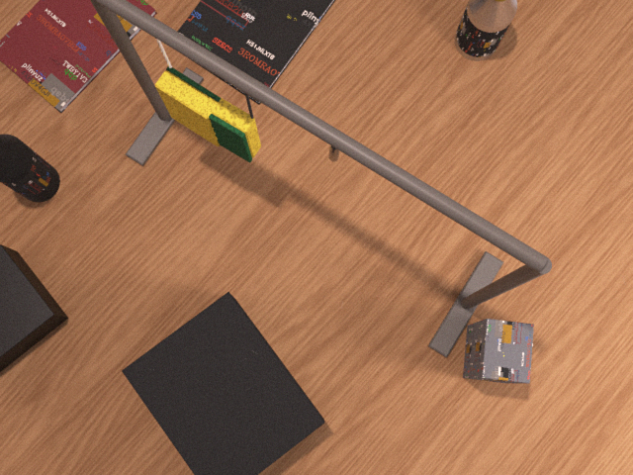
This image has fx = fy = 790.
Q1. From the camera, how far is the box at (498, 351)? Reply in plain English.
A1. The distance between the lens and the box at (498, 351) is 99.3 cm.

Q2. Compare the depth of the spot at (476, 266) and the sponge at (188, 103); which is closer to the camera? Reply in plain English.
A2. Between the spot at (476, 266) and the sponge at (188, 103), the lens is nearest to the sponge at (188, 103).

Q3. Where along the depth axis is the spot at (432, 257), counting from the camera? Reply in plain English.
A3. The spot at (432, 257) sits 114.6 cm from the camera.

Q4. What's the extra depth of the spot at (210, 359) beyond the spot at (108, 22)? Reply in plain English.
A4. In this image, the spot at (210, 359) is behind the spot at (108, 22) by roughly 17.3 cm.

Q5. how far is it the sponge at (188, 103) to the box at (498, 351)
Reply in plain English.
A5. The estimated distance from the box at (498, 351) to the sponge at (188, 103) is 48.5 cm.

Q6. Give an estimate of the distance between the spot at (476, 266) and the spot at (108, 22). Reply in plain English.
A6. Straight-line distance, the spot at (476, 266) to the spot at (108, 22): 60.0 cm.

Q7. How far off is the spot at (288, 359) from whoever took this picture? Reply in plain English.
A7. From where the picture was taken, the spot at (288, 359) is about 112.0 cm away.

